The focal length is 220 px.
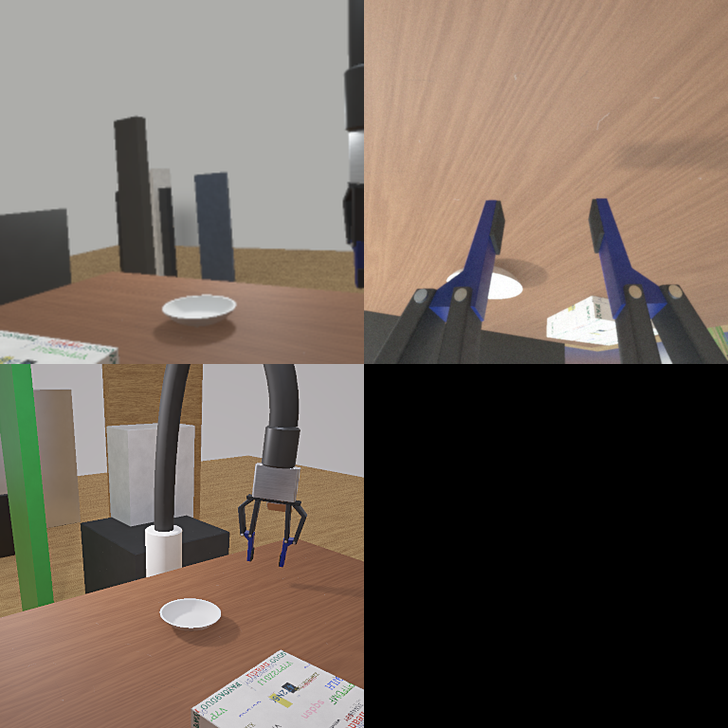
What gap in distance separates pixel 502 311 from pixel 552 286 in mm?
174

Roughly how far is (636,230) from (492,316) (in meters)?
0.398

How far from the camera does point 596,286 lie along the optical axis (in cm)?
32.4

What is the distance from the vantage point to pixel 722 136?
0.447 ft

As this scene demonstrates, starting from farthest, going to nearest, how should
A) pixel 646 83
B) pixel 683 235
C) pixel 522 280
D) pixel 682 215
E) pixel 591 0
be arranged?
pixel 522 280, pixel 683 235, pixel 682 215, pixel 646 83, pixel 591 0

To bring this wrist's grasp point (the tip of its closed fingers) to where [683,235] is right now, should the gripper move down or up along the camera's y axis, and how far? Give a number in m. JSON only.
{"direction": "down", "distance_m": 0.037}

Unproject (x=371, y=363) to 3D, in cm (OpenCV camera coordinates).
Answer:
(-42.2, 44.0, 52.7)

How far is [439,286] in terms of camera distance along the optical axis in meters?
0.344

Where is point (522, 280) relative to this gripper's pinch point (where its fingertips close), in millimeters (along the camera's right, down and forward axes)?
(-34, 126, 188)

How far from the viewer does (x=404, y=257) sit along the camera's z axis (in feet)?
0.897

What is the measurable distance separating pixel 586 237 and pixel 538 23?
186 millimetres

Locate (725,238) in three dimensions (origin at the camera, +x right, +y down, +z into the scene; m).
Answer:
(0.180, 0.056, 0.218)

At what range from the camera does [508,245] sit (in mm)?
244

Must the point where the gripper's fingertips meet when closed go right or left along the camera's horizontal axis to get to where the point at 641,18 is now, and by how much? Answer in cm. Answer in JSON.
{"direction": "right", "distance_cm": 4.2}

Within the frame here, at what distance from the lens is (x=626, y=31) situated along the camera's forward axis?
9.9 cm

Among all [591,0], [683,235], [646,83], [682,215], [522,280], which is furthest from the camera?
[522,280]

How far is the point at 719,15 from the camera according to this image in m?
0.094

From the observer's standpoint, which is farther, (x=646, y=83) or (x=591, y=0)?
(x=646, y=83)

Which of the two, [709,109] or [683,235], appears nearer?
[709,109]

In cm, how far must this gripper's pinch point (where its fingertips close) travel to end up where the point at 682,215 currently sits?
14.0

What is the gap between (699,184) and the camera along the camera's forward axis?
16.7 cm

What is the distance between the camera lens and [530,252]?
25.4cm

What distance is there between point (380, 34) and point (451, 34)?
0.112 feet

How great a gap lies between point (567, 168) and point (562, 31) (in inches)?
3.30

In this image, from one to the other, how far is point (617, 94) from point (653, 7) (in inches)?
1.51

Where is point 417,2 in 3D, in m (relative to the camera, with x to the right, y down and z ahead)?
(-0.056, -0.078, 0.095)
